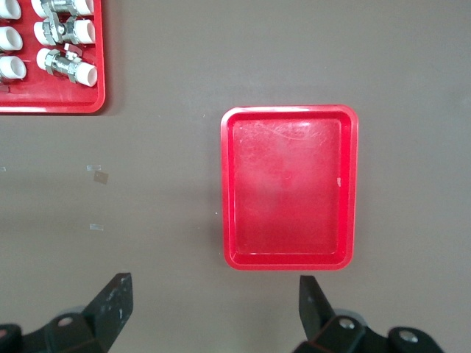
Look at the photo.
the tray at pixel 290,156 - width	10 inches.
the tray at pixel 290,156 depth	23 inches.
